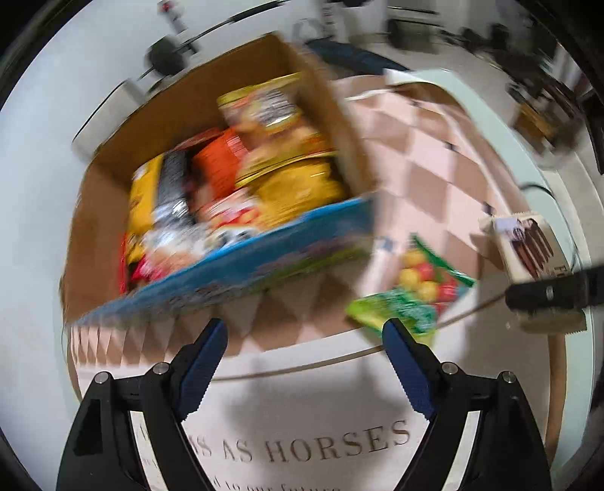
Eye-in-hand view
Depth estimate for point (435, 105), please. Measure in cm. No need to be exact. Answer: around 22 centimetres
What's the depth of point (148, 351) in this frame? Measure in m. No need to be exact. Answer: around 0.24 metres
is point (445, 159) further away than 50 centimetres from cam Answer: no
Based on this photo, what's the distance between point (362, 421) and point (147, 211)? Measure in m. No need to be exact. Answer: around 0.32 metres
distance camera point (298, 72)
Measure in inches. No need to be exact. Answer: around 7 inches
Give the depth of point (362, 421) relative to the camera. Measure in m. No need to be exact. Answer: around 0.16 metres
